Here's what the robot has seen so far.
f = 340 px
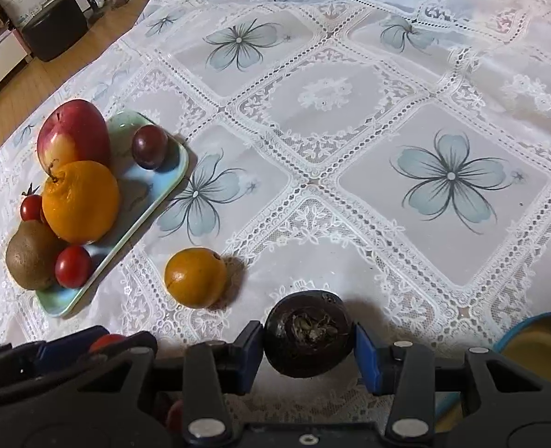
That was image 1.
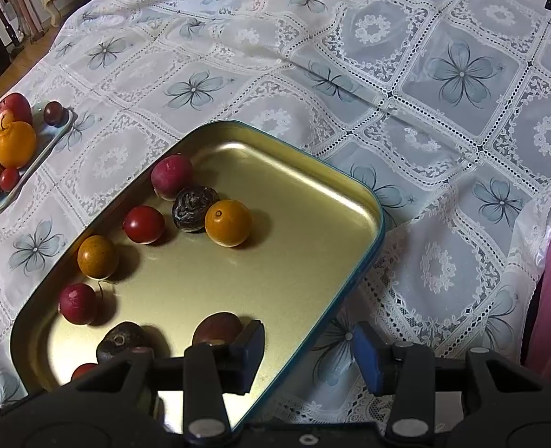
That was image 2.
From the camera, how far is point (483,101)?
12.5 inches

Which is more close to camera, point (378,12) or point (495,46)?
Point (495,46)

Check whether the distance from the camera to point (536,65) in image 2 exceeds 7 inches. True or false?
True

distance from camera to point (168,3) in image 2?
23.4 inches

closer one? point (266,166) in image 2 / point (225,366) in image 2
Point (225,366) in image 2

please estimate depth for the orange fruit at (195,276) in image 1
7.5 inches

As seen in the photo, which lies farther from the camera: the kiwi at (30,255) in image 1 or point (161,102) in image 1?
Point (161,102) in image 1

